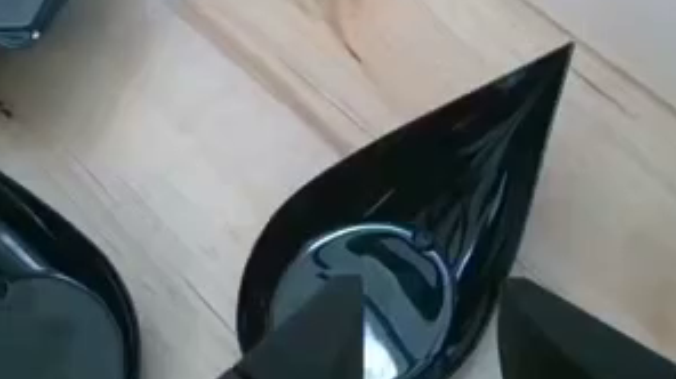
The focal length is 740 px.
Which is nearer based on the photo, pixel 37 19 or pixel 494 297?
pixel 494 297

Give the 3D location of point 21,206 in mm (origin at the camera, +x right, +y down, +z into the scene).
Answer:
(-69, 4, 164)

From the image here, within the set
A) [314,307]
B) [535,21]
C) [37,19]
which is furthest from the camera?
[535,21]

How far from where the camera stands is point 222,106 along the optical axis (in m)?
0.20

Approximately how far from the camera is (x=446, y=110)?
172 millimetres

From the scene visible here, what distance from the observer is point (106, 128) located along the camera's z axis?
19.4cm

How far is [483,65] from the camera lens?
198mm

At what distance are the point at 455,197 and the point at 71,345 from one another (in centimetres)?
9.0

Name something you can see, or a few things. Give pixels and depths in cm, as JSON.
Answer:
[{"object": "teardrop plate", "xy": [407, 222], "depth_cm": 17.1}]

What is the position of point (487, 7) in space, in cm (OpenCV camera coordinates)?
(4.2, -5.1, 20.9)

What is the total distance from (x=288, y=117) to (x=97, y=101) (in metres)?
0.05

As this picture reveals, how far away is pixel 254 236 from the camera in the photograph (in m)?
0.18

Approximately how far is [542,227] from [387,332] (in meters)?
0.04

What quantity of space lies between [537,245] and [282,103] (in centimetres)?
7.4

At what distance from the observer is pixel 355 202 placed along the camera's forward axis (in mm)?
172

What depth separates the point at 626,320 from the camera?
0.523 ft

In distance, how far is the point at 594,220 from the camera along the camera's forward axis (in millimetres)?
172

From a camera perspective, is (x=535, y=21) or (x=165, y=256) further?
(x=535, y=21)
